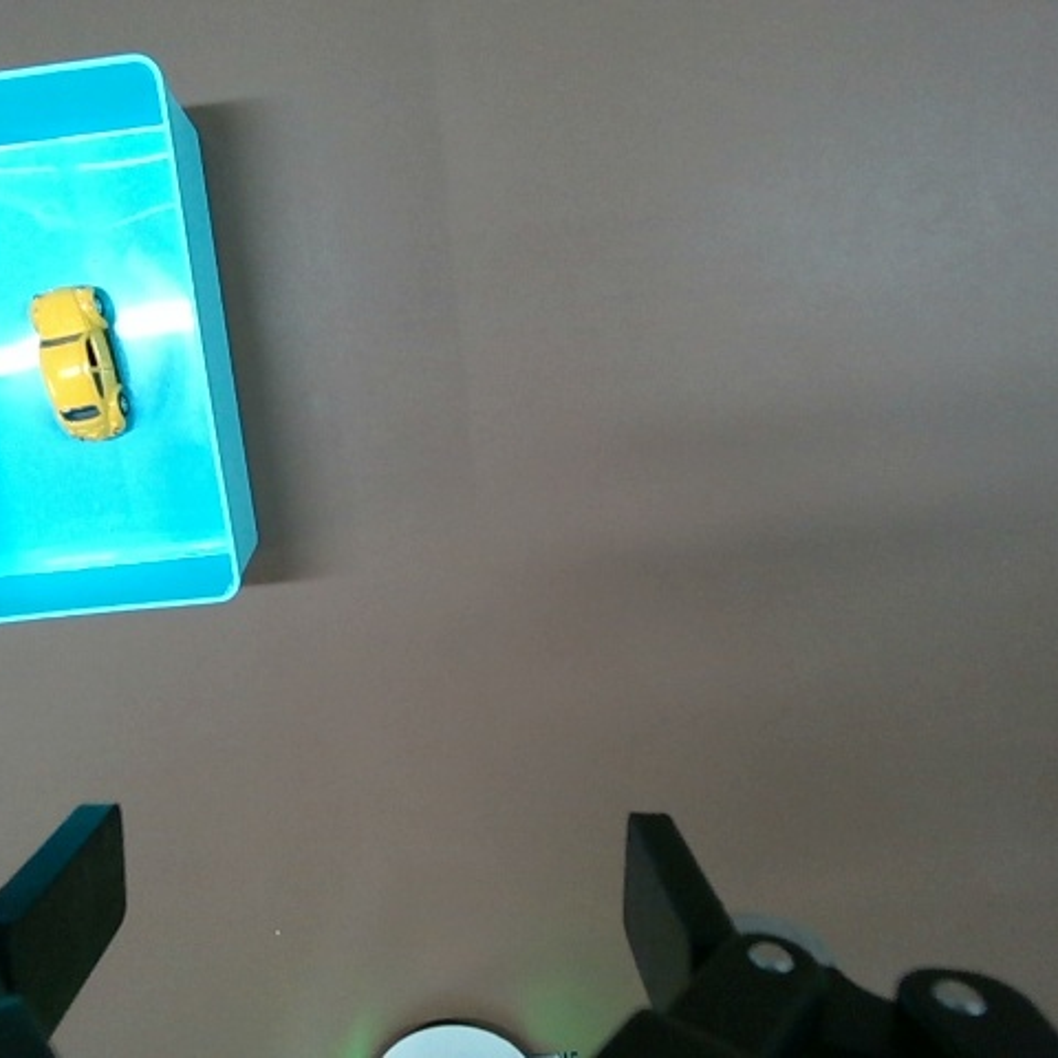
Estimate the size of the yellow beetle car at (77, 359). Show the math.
Physical size: about 10.4 cm
Edges: (59, 290), (99, 439)
Size in the image = sqrt((99 - 59)^2 + (439 - 290)^2) = 154 px
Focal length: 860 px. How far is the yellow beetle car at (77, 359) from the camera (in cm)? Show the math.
Distance = focal length * physical size / size in the image = 860 * 10.4 / 154 = 58.1 cm
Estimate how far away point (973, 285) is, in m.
0.592
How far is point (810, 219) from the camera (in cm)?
58.3
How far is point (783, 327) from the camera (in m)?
0.599
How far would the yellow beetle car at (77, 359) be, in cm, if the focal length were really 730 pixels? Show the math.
Distance = focal length * physical size / size in the image = 730 * 10.4 / 154 = 49.3 cm
